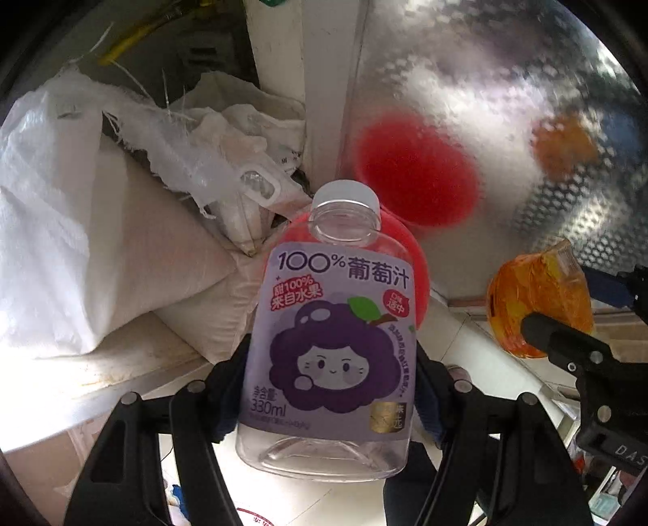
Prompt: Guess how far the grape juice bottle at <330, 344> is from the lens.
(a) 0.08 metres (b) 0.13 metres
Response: (a) 0.08 metres

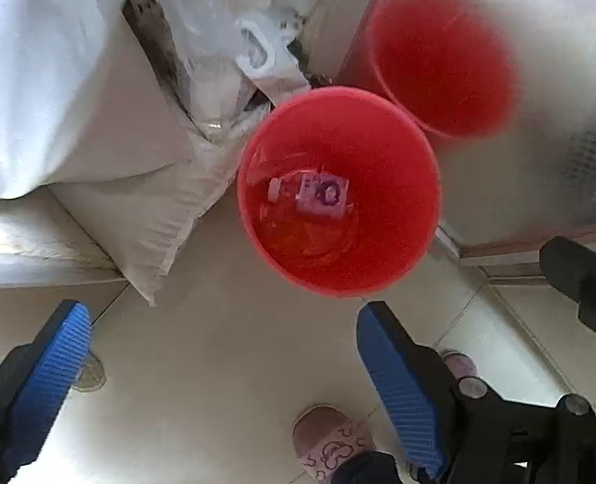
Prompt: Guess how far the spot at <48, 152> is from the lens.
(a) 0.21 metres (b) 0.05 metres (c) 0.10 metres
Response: (a) 0.21 metres

